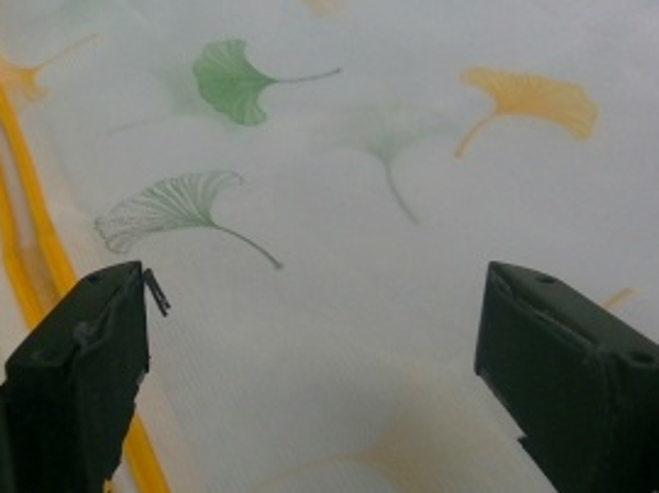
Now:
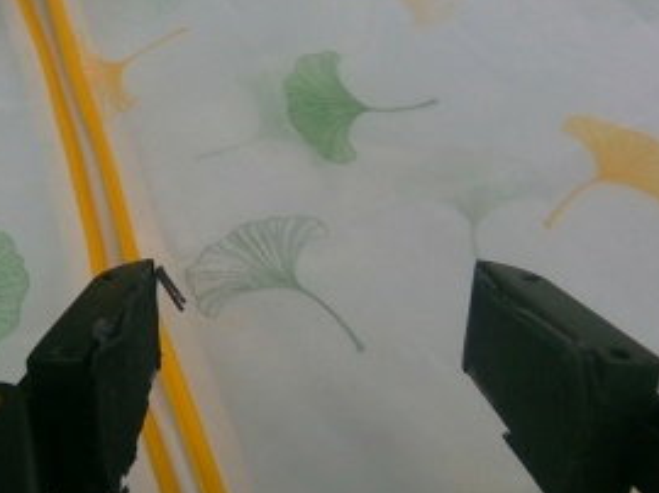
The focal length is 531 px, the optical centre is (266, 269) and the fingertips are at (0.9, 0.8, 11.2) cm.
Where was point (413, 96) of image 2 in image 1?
[317, 68]
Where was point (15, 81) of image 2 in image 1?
out of view
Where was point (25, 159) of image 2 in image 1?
out of view
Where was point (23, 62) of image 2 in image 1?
out of view
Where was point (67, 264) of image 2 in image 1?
out of view
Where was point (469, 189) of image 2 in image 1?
[379, 134]
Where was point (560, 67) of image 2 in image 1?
[450, 33]
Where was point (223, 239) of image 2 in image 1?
[136, 195]
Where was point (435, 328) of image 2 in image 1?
[357, 250]
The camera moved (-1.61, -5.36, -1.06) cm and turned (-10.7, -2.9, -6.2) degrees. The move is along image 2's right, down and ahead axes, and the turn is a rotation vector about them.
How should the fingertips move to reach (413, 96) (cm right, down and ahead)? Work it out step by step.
Same point in image 1: (317, 68)
Lens distortion: small
With the camera's turn undone = (317, 68) rotated by (10.7, 2.9, 6.2) degrees = (380, -48)
Disparity in y = -48 − 96 = -144 px
Pixels from centre = -48 − 269 = -317 px
Depth = (focal length × move down − pixels from centre × move ahead) / disparity = (531 × (-5.36) − (-317) × (-1.06)) / (-144) = (-2846.16 − 336.02) / (-144) = -3182.18 / (-144) = 22.1 cm
Right of the camera = (x − centre x) × depth / focal length = (413 − 266) × 22.1 / 531 = 6.1 cm
Down from the camera = (y − centre y) × depth / focal length = (96 − 269) × 22.1 / 531 = -7.2 cm
Offset = (right, down, depth) − fingertips = (6.1, -7.2, 22.1) − (0.9, 0.8, 11.2) = (5.2, -8.0, 10.9) cm
If I closed now, would that point be between the fingertips? no
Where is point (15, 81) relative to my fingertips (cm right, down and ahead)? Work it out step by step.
Same point in image 1: out of view, so can't triangulate
Estimated depth ≈ 22.6 cm
Right of the camera = (x − centre x) × depth / focal length = (15 − 266) × 22.6 / 531 = -10.7 cm
Down from the camera = (y − centre y) × depth / focal length = (81 − 269) × 22.6 / 531 = -8.0 cm
Offset = (right, down, depth) − fingertips = (-10.7, -8.0, 22.6) − (0.9, 0.8, 11.2) = (-11.6, -8.8, 11.4) cm
If I closed now, would that point be between the fingertips? no
